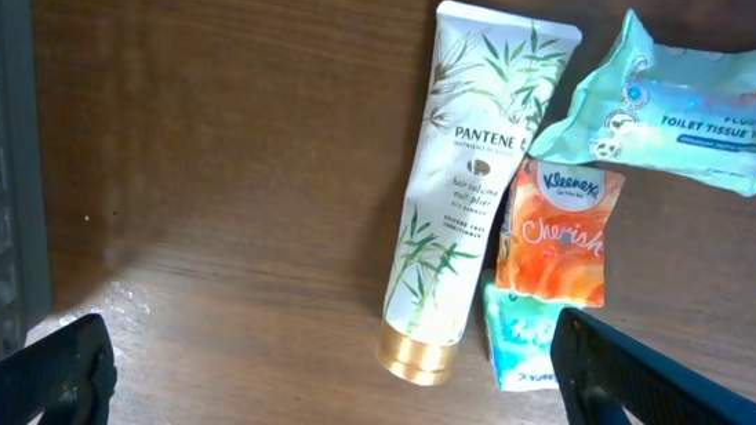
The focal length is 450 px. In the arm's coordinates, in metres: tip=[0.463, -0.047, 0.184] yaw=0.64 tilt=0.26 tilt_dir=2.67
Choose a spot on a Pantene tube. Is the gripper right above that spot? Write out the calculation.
Pantene tube: at (504, 51)
Going straight down, the gripper lands at: (370, 165)
Offset right in the picture: about 0.069 m
Offset up in the picture: about 0.068 m
Picture right, in the arm's axes = (cos(yaw), sin(yaw)) = (cos(0.64), sin(0.64)) = (0.802, 0.597)
Picture up, in the arm's axes = (-sin(yaw), cos(yaw)) = (-0.597, 0.802)
Move = offset right * picture right + offset up * picture up = 0.069 * (0.802, 0.597) + 0.068 * (-0.597, 0.802) = (0.015, 0.096) m
Target = tip + move = (0.463, -0.047) + (0.015, 0.096) = (0.478, 0.049) m
Length of the move = sqrt(0.015^2 + 0.096^2) = 0.097 m
Lined up (within 0.02 m)? 0.097 >= 0.02, so no
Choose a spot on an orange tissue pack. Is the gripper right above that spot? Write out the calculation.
Orange tissue pack: at (562, 199)
Going straight down, the gripper lands at: (370, 165)
Offset right in the picture: about 0.104 m
Offset up in the picture: about -0.009 m
Picture right, in the arm's axes = (cos(yaw), sin(yaw)) = (cos(0.64), sin(0.64)) = (0.802, 0.597)
Picture up, in the arm's axes = (-sin(yaw), cos(yaw)) = (-0.597, 0.802)
Move = offset right * picture right + offset up * picture up = 0.104 * (0.802, 0.597) + (-0.009) * (-0.597, 0.802) = (0.089, 0.055) m
Target = tip + move = (0.463, -0.047) + (0.089, 0.055) = (0.552, 0.008) m
Length of the move = sqrt(0.089^2 + 0.055^2) = 0.105 m
Lined up (within 0.02 m)? 0.105 >= 0.02, so no
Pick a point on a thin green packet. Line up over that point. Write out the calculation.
Thin green packet: at (672, 108)
Going straight down, the gripper lands at: (370, 165)
Offset right in the picture: about 0.144 m
Offset up in the picture: about 0.041 m
Picture right, in the arm's axes = (cos(yaw), sin(yaw)) = (cos(0.64), sin(0.64)) = (0.802, 0.597)
Picture up, in the arm's axes = (-sin(yaw), cos(yaw)) = (-0.597, 0.802)
Move = offset right * picture right + offset up * picture up = 0.144 * (0.802, 0.597) + 0.041 * (-0.597, 0.802) = (0.091, 0.119) m
Target = tip + move = (0.463, -0.047) + (0.091, 0.119) = (0.554, 0.072) m
Length of the move = sqrt(0.091^2 + 0.119^2) = 0.150 m
Lined up to begin with (within 0.02 m)? 0.150 >= 0.02, so no
